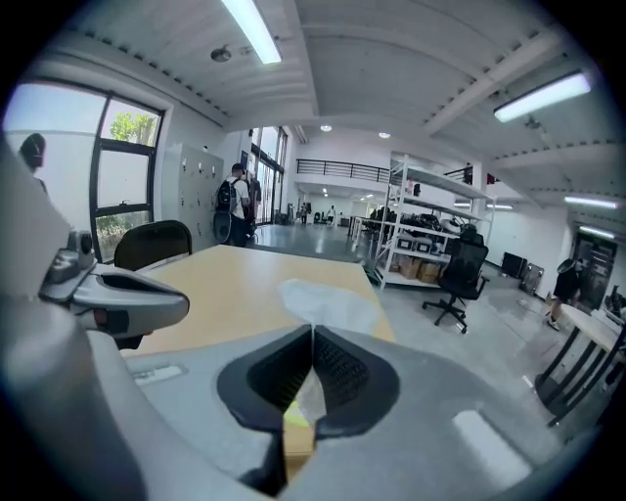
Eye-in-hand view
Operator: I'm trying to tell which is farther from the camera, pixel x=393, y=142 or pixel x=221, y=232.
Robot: Between pixel x=393, y=142 and pixel x=221, y=232, the one lying at greater depth is pixel x=393, y=142.
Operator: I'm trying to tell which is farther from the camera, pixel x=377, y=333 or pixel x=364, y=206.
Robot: Between pixel x=377, y=333 and pixel x=364, y=206, the one lying at greater depth is pixel x=364, y=206.
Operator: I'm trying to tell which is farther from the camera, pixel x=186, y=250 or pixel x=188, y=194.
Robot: Between pixel x=186, y=250 and pixel x=188, y=194, the one lying at greater depth is pixel x=188, y=194.
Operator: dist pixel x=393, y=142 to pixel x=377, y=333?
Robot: A straight line from pixel x=393, y=142 to pixel x=377, y=333 would be 19.9ft long.
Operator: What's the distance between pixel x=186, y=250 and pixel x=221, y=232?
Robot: The 3D distance between pixel x=186, y=250 and pixel x=221, y=232 comes to 5.5ft.
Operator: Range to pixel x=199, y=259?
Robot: Pixel x=199, y=259 appears at a camera distance of 2.3ft.
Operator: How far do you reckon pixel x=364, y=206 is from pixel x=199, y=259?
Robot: Pixel x=364, y=206 and pixel x=199, y=259 sit about 17.0ft from each other.
